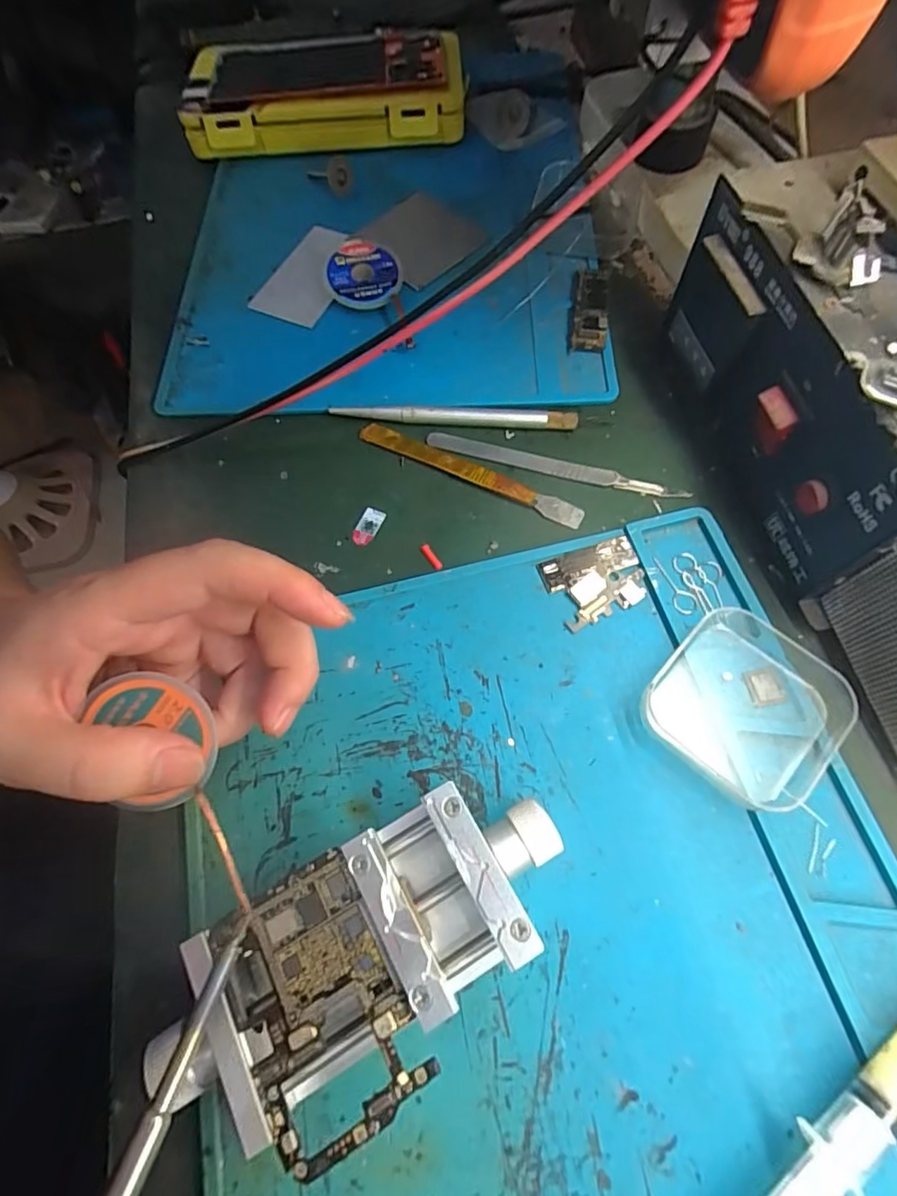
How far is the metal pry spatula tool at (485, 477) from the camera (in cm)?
26.9
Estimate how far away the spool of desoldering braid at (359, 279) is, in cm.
31.2
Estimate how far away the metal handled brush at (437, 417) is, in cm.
28.0
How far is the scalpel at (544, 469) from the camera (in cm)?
26.9
